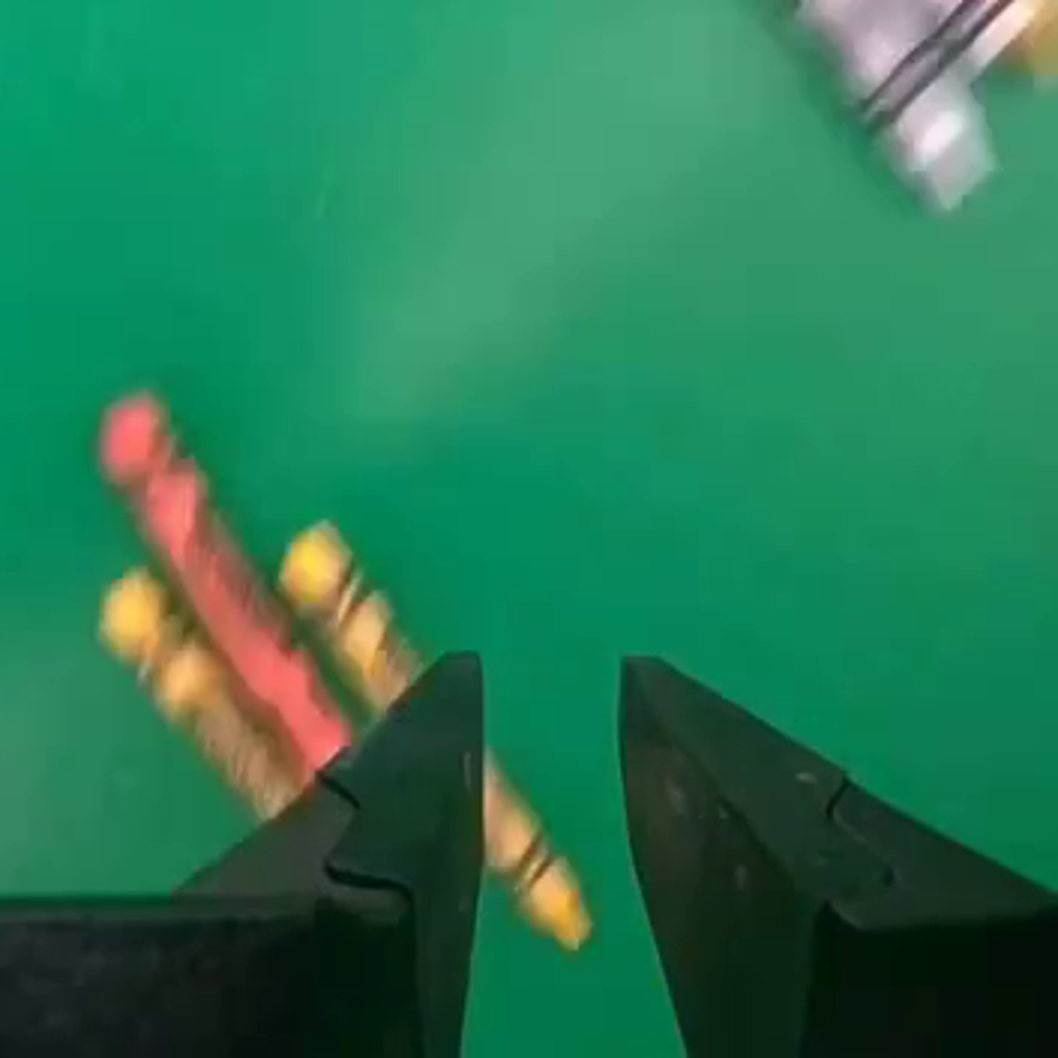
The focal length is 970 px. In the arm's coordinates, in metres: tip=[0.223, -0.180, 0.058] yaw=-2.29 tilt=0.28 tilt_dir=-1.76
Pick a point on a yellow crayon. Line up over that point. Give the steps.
Yellow crayon: pixel (349, 609)
Where the gripper would land: (438, 566)
Gap right in the picture: about -0.016 m
Gap up in the picture: about -0.006 m
Picture right, in the arm's axes = (cos(yaw), sin(yaw)) = (cos(-2.29), sin(-2.29)) = (-0.659, -0.752)
Picture up, in the arm's axes = (-sin(yaw), cos(yaw)) = (0.752, -0.659)
Move = gap right * picture right + gap up * picture up = -0.016 * (-0.659, -0.752) + (-0.006) * (0.752, -0.659) = (0.006, 0.016) m
New position = tip + move = (0.223, -0.180) + (0.006, 0.016) = (0.229, -0.164) m
Distance to move = sqrt(0.006^2 + 0.016^2) = 0.017 m
Already lined up (within 0.02 m)? 0.017 < 0.02, so yes
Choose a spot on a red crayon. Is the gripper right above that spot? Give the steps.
Red crayon: pixel (154, 475)
Where the gripper would land: (438, 566)
Gap right in the picture: about -0.047 m
Gap up in the picture: about 0.019 m
Picture right, in the arm's axes = (cos(yaw), sin(yaw)) = (cos(-2.29), sin(-2.29)) = (-0.659, -0.752)
Picture up, in the arm's axes = (-sin(yaw), cos(yaw)) = (0.752, -0.659)
Move = gap right * picture right + gap up * picture up = -0.047 * (-0.659, -0.752) + 0.019 * (0.752, -0.659) = (0.045, 0.023) m
New position = tip + move = (0.223, -0.180) + (0.045, 0.023) = (0.268, -0.157) m
Distance to move = sqrt(0.045^2 + 0.023^2) = 0.051 m
Lined up (within 0.02 m)? 0.051 >= 0.02, so no
